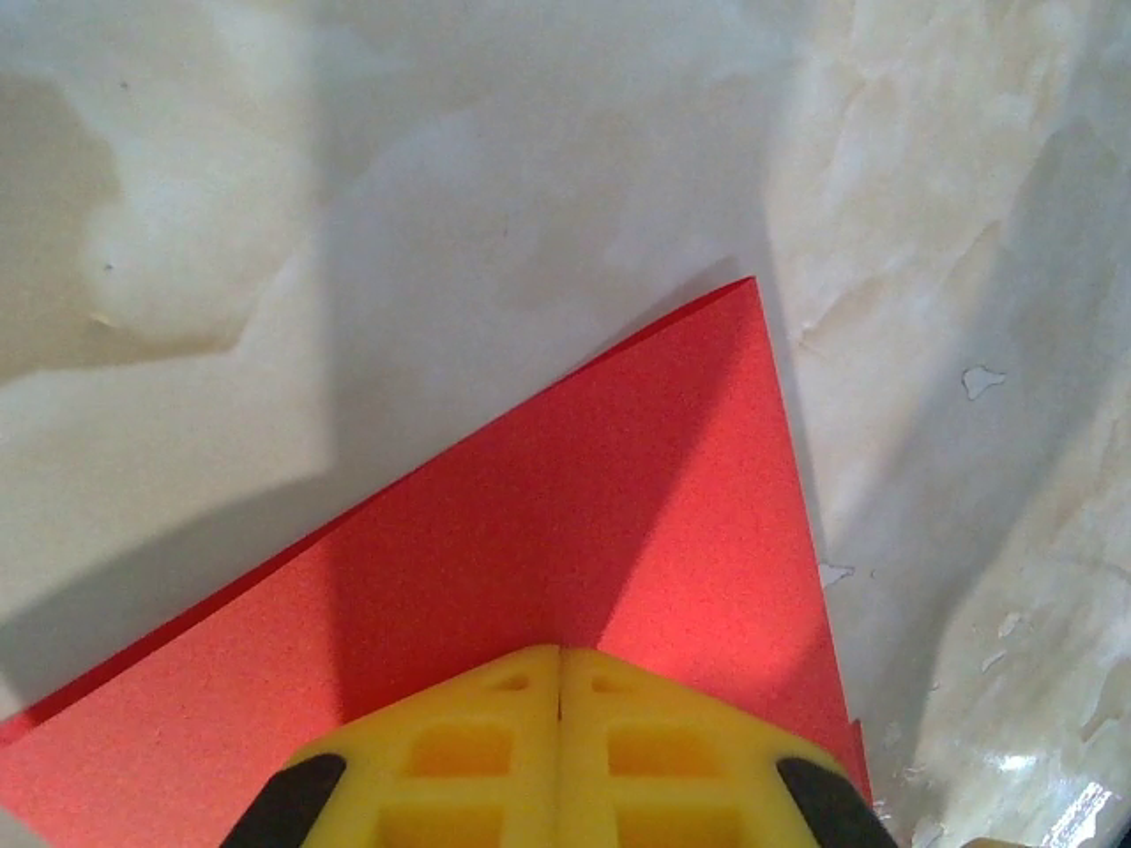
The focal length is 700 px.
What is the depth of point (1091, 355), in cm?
16.3
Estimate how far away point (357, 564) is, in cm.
7.5
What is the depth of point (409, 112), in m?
0.068
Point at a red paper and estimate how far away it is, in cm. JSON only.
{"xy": [622, 516], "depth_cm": 9.3}
